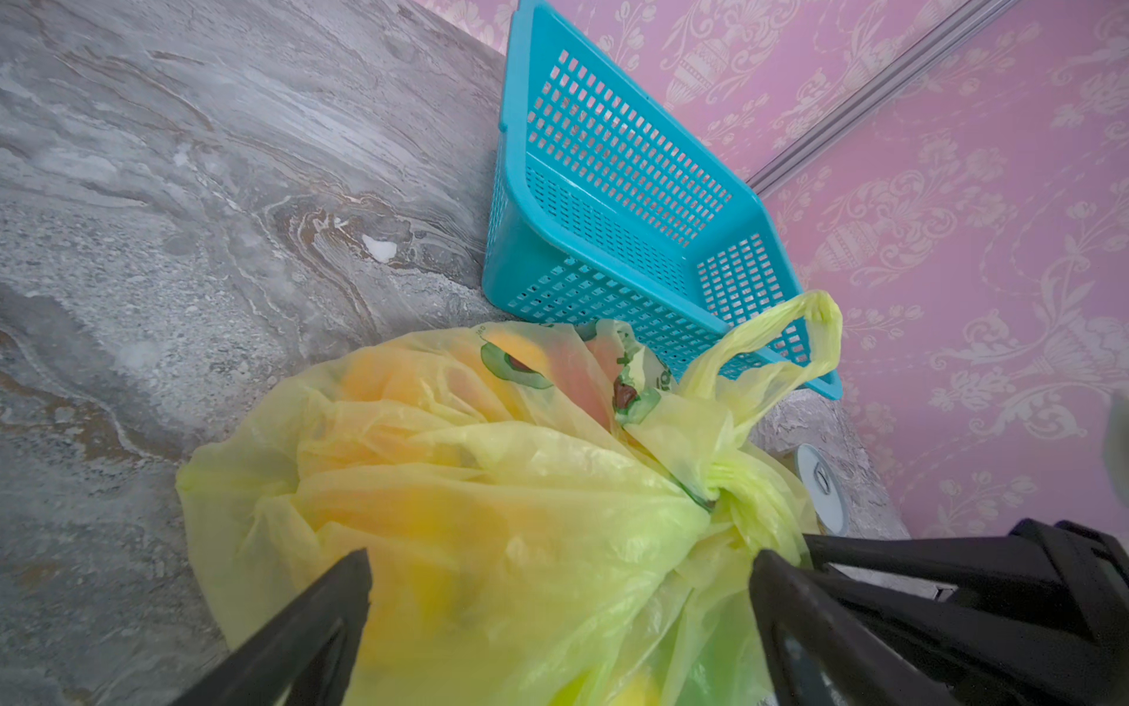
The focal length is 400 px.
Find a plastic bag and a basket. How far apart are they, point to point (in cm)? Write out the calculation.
Plastic bag: at (558, 498), depth ≈ 12.7 cm
Basket: at (633, 233), depth ≈ 47.4 cm
Difference in the image plane ≈ 19.2 cm
Depth difference = 47.4 - 12.7 = 34.7 cm
Distance = √(difference in the image plane² + depth difference²) = √(19.2² + 34.7²) = 39.7 cm
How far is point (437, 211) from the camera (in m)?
0.302
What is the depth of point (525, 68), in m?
0.253
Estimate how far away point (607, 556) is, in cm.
12.3
